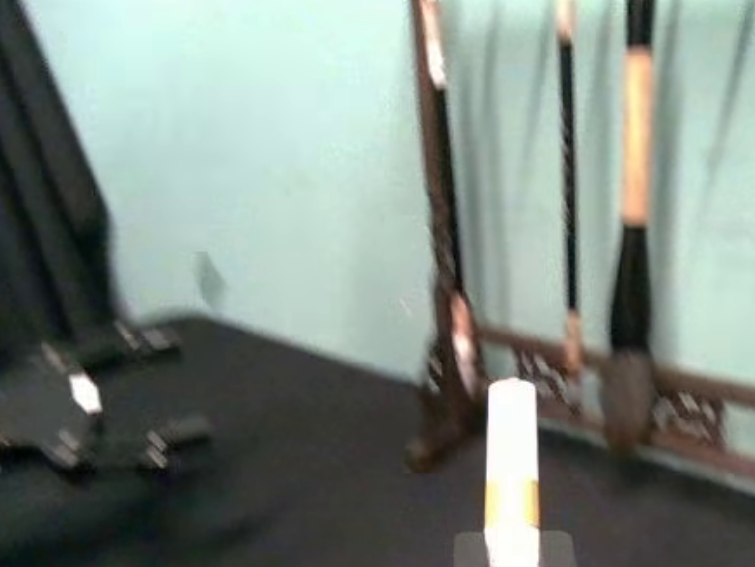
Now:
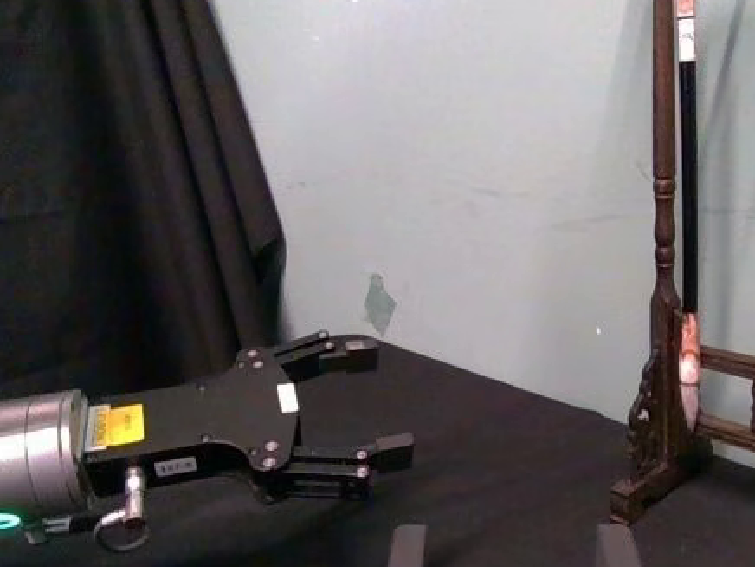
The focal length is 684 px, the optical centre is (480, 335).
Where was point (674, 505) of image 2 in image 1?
[463, 460]
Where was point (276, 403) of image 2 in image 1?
[75, 403]
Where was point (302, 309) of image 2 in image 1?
[135, 282]
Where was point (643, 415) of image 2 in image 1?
[432, 386]
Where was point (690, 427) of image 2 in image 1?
[470, 395]
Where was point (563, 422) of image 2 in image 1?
[378, 390]
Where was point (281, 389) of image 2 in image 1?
[81, 389]
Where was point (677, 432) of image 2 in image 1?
[460, 399]
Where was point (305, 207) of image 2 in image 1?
[126, 184]
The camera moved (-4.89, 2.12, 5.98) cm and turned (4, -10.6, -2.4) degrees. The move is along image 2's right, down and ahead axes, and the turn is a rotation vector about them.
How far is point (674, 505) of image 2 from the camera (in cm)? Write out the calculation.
Match in image 1: (463, 460)
Lens distortion: small
With the camera's turn undone = (463, 460) rotated by (-4, 10.6, 2.4) degrees = (585, 514)
Disparity in x = 585 − 674 = -89 px
Pixels from centre = 585 − 480 = 105 px
Depth = (focal length × move right − pixels from centre × move ahead) ÷ disparity = (684 × (-4.89) − 105 × 5.98) ÷ (-89) = (-3344.76 − 627.9) ÷ (-89) = -3972.66 ÷ (-89) = 44.6 cm
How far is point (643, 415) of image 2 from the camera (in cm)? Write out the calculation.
Match in image 1: (432, 386)
Lens distortion: small
With the camera's turn undone = (432, 386) rotated by (-4, 10.6, 2.4) degrees = (556, 435)
Disparity in x = 556 − 643 = -87 px
Pixels from centre = 556 − 480 = 76 px
Depth = (focal length × move right − pixels from centre × move ahead) ÷ disparity = (684 × (-4.89) − 76 × 5.98) ÷ (-87) = (-3344.76 − 454.48) ÷ (-87) = -3799.24 ÷ (-87) = 43.7 cm
